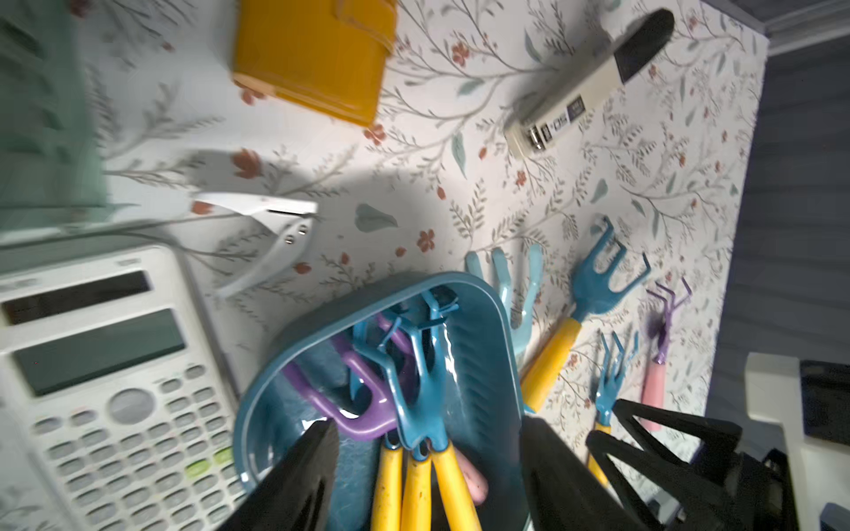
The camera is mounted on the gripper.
**If someone who confuses left with right were asked to point at the object on the right here, which would they point at, the yellow wallet at (314, 48) or the calculator at (116, 397)?**
the calculator

**If a scanner swept across the photo starting from its left edge, which would it reach first, the yellow wallet at (314, 48) or the calculator at (116, 397)?**
the calculator

